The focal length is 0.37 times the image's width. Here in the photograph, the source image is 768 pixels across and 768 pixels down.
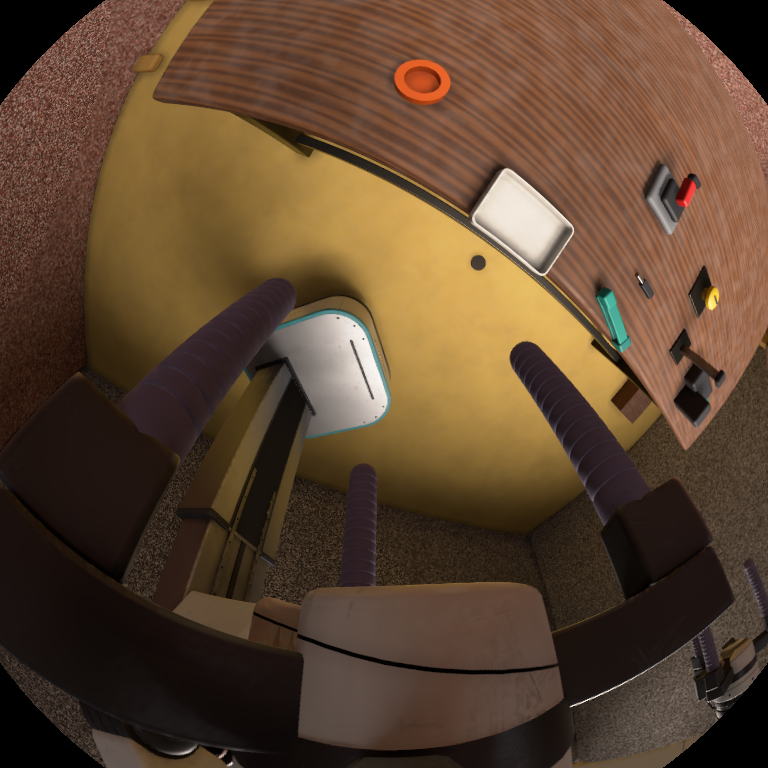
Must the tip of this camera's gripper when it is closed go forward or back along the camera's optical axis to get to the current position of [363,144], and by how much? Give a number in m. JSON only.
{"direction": "forward", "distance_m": 0.117}

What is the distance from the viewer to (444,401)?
54.47 inches

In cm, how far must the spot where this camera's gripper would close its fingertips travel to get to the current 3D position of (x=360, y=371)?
85.3

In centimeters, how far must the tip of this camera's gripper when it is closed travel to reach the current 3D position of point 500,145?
34.7

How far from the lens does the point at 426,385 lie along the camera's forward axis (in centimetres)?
133.2

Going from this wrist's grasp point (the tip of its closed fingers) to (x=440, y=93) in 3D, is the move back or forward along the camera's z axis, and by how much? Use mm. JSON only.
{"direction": "forward", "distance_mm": 64}

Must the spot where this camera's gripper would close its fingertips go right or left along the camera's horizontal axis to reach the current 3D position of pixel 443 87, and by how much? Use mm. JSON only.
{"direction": "right", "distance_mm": 66}

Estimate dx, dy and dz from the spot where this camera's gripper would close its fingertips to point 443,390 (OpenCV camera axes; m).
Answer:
(0.281, 0.033, 1.207)

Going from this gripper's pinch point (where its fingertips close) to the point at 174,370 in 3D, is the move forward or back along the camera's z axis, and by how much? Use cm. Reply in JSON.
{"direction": "back", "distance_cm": 9.6}

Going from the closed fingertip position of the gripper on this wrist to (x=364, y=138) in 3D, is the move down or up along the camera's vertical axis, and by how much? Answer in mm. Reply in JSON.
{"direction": "up", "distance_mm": 291}

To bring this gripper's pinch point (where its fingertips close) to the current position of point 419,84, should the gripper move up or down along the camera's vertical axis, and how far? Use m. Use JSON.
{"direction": "up", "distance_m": 0.361}

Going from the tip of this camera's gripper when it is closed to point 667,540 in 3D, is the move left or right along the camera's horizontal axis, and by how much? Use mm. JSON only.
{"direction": "right", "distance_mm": 63}

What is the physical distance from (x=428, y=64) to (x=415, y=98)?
5.8 cm

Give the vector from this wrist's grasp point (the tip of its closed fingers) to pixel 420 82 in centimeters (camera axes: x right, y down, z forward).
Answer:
(4.1, -36.4, 6.5)

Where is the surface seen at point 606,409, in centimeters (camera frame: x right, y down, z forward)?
(142.5, 16.3, 144.1)

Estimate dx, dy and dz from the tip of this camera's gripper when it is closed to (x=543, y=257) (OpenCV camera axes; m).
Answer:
(0.217, -0.174, 0.186)

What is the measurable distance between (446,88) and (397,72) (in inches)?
2.39

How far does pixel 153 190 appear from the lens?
761mm

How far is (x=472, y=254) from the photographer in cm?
100.0

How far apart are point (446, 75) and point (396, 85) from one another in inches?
2.49
